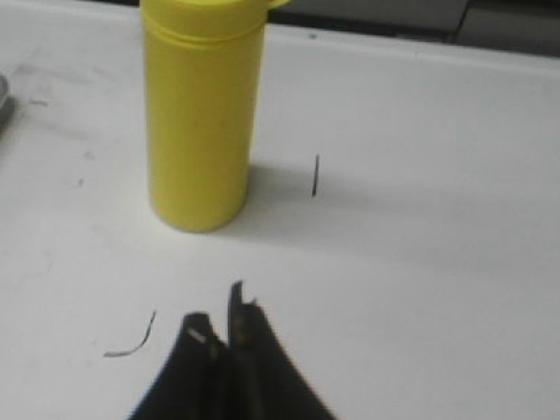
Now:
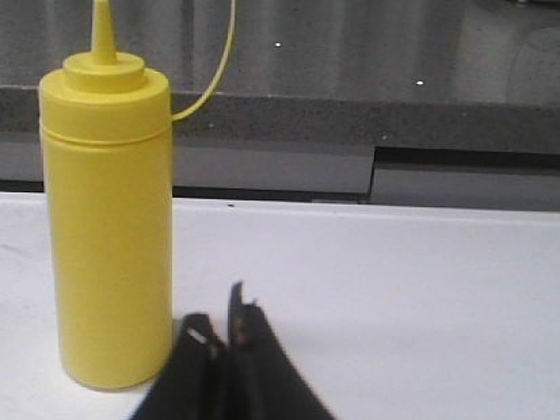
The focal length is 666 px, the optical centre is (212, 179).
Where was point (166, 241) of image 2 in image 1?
[250, 118]
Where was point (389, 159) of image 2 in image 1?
[486, 0]
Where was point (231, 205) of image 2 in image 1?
[314, 36]
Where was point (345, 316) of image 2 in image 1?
[409, 174]
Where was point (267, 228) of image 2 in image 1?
[347, 67]
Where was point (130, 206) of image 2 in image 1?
[221, 95]
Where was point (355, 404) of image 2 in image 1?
[404, 264]
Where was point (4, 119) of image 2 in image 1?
out of view
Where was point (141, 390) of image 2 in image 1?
[218, 232]
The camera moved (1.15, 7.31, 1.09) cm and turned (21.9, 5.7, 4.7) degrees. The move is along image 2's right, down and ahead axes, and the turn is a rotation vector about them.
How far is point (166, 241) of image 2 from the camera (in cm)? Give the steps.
Match in image 1: (250, 118)
Lens distortion: small
With the camera's turn undone = (250, 118) rotated by (-21.9, -5.7, -4.7) degrees = (189, 378)
Parallax in y = 378 - 241 = 137 px
Pixels from centre = 378 - 179 = 199 px
Depth = (focal length * move down - pixels from centre * move ahead) / parallax = (666 * 7.31 - 199 * 1.09) / 137 = (4868.46 - 216.91) / 137 = 4651.55 / 137 = 34.0 cm
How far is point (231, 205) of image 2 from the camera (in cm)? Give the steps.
Match in image 1: (314, 36)
Lens distortion: small
With the camera's turn undone = (314, 36) rotated by (-21.9, -5.7, -4.7) degrees = (244, 289)
Parallax in y = 289 - 205 = 84 px
Pixels from centre = 289 - 179 = 110 px
Depth = (focal length * move down - pixels from centre * move ahead) / parallax = (666 * 7.31 - 110 * 1.09) / 84 = (4868.46 - 119.9) / 84 = 4748.56 / 84 = 56.5 cm
